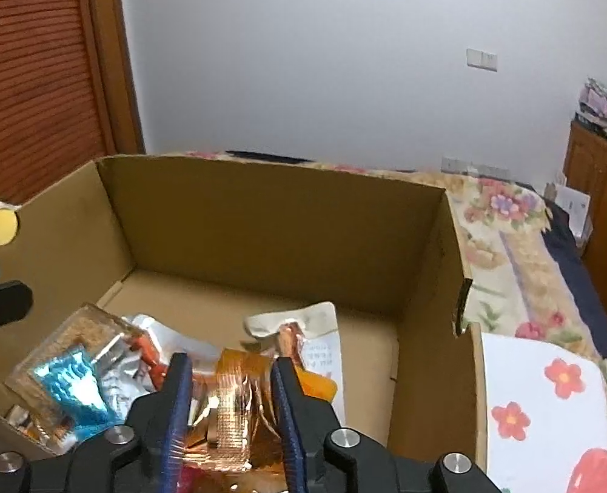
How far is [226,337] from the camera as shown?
0.293 metres

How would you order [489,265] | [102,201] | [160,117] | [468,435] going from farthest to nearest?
[160,117] > [489,265] > [102,201] > [468,435]

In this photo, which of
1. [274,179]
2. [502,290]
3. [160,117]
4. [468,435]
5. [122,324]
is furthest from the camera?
[160,117]

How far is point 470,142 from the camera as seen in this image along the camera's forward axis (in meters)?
1.844

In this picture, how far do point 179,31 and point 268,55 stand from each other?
53.7 centimetres

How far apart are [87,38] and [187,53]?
103.6 cm

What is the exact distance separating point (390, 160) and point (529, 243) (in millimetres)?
1167

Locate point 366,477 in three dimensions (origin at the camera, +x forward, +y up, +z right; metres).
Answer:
(0.066, -0.046, 0.015)

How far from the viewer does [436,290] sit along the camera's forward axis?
21.3 centimetres

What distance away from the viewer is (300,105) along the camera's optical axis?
1.927m

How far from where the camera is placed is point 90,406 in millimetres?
166

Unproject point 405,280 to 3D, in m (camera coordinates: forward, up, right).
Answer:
(0.295, -0.026, 0.083)

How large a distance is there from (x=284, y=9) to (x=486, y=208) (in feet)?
4.490

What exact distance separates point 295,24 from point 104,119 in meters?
1.131

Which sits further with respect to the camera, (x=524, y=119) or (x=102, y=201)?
(x=524, y=119)

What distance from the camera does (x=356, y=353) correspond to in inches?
11.20

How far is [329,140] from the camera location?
2.011 m

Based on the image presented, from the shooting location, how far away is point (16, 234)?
22.2cm

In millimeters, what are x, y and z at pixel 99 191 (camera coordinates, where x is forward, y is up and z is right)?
(308, 54, -187)

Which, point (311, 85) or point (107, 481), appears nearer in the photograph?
point (107, 481)

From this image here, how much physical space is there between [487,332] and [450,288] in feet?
1.895

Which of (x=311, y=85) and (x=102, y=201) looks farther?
(x=311, y=85)

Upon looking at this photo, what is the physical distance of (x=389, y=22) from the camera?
158.7cm
